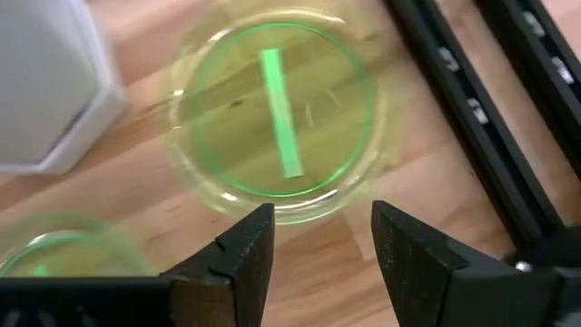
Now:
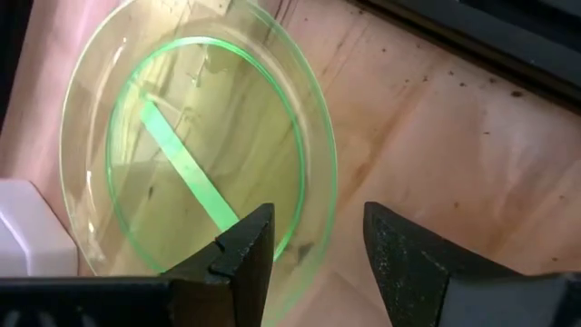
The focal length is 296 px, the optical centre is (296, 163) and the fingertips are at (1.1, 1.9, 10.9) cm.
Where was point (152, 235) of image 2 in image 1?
[217, 132]
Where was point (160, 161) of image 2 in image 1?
[259, 88]
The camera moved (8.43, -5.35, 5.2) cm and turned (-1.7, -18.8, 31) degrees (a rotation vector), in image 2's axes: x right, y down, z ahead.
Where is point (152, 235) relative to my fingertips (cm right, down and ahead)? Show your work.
In image 1: (217, 132)
Lens distortion: small
Corrected for the turn = (217, 132) rotated by (1.7, 18.8, -31) degrees = (305, 143)
Shift in x = 305 - 152 = 153 px
Pixels from centre = 305 - 296 = 9 px
Depth = (focal length * move right - pixels from centre * move ahead) / shift = (296 * 8.43 - 9 * 5.2) / 153 = (2495.28 - 46.8) / 153 = 2448.48 / 153 = 16.0 cm
Right of the camera = (x - centre x) * depth / focal length = (152 - 296) * 16.0 / 296 = -7.8 cm
Down from the camera = (y - centre y) * depth / focal length = (235 - 163) * 16.0 / 296 = 3.9 cm
Offset = (right, down, depth) - fingertips = (-7.8, 3.9, 16.0) - (1.1, 1.9, 10.9) = (-8.9, 2.0, 5.1) cm
Between the fingers? no
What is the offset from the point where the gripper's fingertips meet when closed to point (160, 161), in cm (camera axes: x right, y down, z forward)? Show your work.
In image 1: (259, 88)
Lens distortion: small
Corrected for the turn = (259, 88) rotated by (1.7, 18.8, -31) degrees = (316, 84)
Shift in x = 316 - 160 = 156 px
Pixels from centre = 316 - 296 = 20 px
Depth = (focal length * move right - pixels from centre * move ahead) / shift = (296 * 8.43 - 20 * 5.2) / 156 = (2495.28 - 104) / 156 = 2391.28 / 156 = 15.3 cm
Right of the camera = (x - centre x) * depth / focal length = (160 - 296) * 15.3 / 296 = -7.0 cm
Down from the camera = (y - centre y) * depth / focal length = (161 - 163) * 15.3 / 296 = -0.1 cm
Offset = (right, down, depth) - fingertips = (-7.0, -0.1, 15.3) - (1.1, 1.9, 10.9) = (-8.1, -2.0, 4.4) cm
Between the fingers? no
